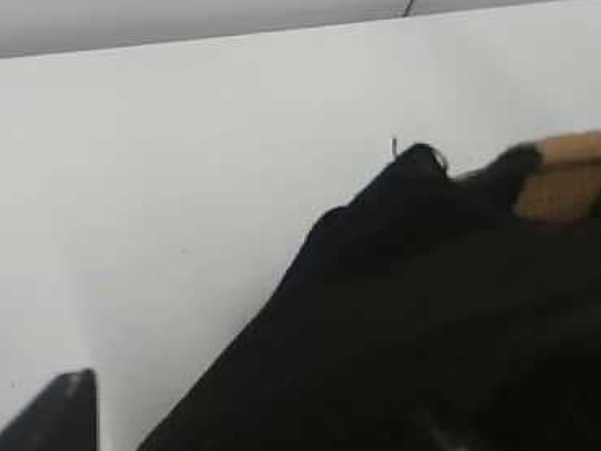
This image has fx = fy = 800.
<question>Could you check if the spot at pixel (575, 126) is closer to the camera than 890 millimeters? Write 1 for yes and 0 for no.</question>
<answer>1</answer>
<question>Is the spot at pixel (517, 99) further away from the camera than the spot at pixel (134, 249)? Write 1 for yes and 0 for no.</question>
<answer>1</answer>
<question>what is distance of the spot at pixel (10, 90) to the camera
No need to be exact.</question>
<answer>Approximately 401 millimeters</answer>
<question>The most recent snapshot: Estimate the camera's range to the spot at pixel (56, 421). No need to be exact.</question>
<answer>Approximately 96 millimeters</answer>
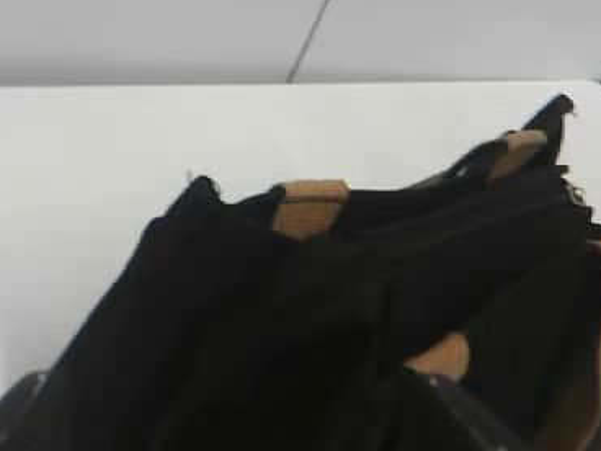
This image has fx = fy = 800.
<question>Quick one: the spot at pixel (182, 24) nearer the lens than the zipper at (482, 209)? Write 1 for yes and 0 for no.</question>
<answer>0</answer>
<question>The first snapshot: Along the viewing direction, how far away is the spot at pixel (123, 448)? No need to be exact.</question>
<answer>Approximately 300 millimeters</answer>
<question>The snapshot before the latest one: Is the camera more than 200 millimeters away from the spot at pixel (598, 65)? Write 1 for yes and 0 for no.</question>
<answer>1</answer>
